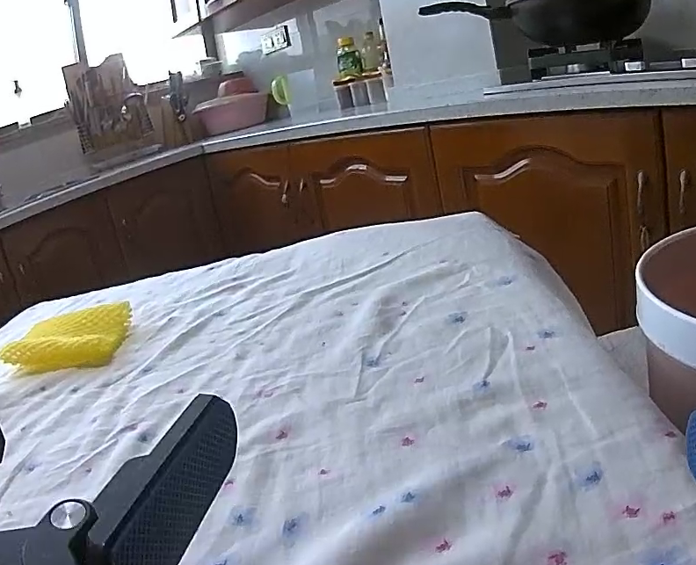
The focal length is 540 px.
How far off is the point at <617, 112> from whoever took this picture?
0.7 m
Can you see whether the point at <32, 155> or the point at <303, 64> is farther from the camera?
The point at <303, 64>
If I'm looking through this camera, how far away is the point at <215, 82>?
2.2 m
Calculate the distance from the point at <215, 82> to the point at <617, 112>.
1.8 m
What distance separates the point at <172, 187> from the camera?
1.6 m
